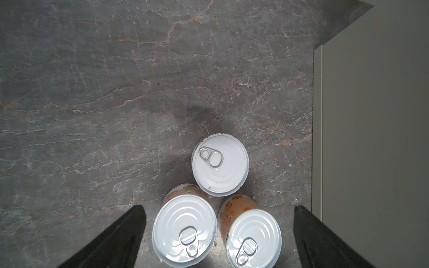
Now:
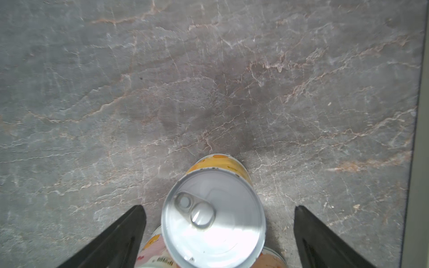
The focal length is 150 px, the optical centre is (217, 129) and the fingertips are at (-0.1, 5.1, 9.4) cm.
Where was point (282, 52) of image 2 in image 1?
[249, 77]
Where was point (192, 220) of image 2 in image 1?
[210, 163]
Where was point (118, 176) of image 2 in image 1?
[138, 155]
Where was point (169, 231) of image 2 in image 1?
[196, 171]
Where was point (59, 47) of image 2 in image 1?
[87, 53]
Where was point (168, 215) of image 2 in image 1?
[195, 162]
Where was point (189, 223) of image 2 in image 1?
[208, 165]
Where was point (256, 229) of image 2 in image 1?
[243, 166]
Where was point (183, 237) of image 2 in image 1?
[204, 174]
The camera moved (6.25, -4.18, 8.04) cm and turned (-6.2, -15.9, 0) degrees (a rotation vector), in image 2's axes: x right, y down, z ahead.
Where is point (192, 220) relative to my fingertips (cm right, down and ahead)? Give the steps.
In image 1: (210, 163)
Lens distortion: small
Corrected for the turn = (210, 163) rotated by (6.2, 15.9, 0) degrees = (252, 147)
Disparity in y = 147 - 220 = -73 px
Pixels from centre = 147 - 129 = 18 px
Depth = (focal length * move down - pixels from centre * move ahead) / disparity = (150 * (-4.18) - 18 * 8.04) / (-73) = (-627 - 144.72) / (-73) = -771.72 / (-73) = 10.6 cm
Right of the camera ~ -1.7 cm
Down from the camera ~ 6.0 cm
From the fingertips = (right, down, depth) - fingertips = (-1.7, 6.0, 10.6) - (-0.1, 5.1, 9.4) = (-1.6, 0.9, 1.2) cm
Is that point where the fingertips would close? maybe
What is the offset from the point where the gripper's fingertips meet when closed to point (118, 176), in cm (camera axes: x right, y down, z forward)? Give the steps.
In image 1: (138, 155)
Lens distortion: small
Corrected for the turn = (138, 155) rotated by (6.2, 15.9, 0) degrees = (186, 137)
Disparity in x = 186 - 118 = 68 px
Pixels from centre = 186 - 217 = -31 px
Depth = (focal length * move right - pixels from centre * move ahead) / disparity = (150 * 6.25 - (-31) * 8.04) / 68 = (937.5 - (-249.24)) / 68 = 1186.74 / 68 = 17.5 cm
Right of the camera ~ -11.5 cm
Down from the camera ~ 5.2 cm
From the fingertips = (right, down, depth) - fingertips = (-11.5, 5.2, 17.5) - (-0.1, 5.1, 9.4) = (-11.4, 0.1, 8.1) cm
Is that point where the fingertips would close? no
